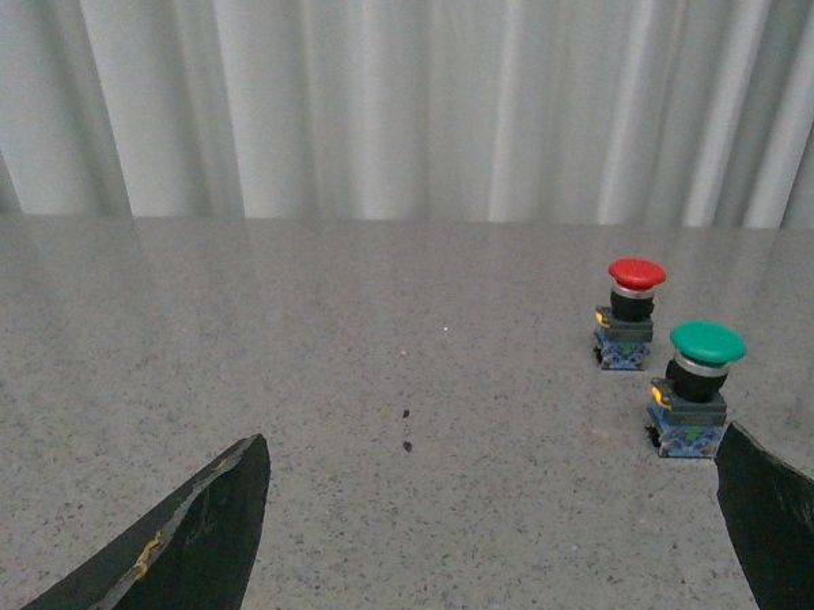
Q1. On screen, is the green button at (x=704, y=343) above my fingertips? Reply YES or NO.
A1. YES

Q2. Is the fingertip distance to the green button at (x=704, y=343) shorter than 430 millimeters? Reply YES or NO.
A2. YES

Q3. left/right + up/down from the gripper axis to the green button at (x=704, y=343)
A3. right: 138 millimeters / down: 81 millimeters

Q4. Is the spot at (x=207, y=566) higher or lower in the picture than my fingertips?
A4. lower

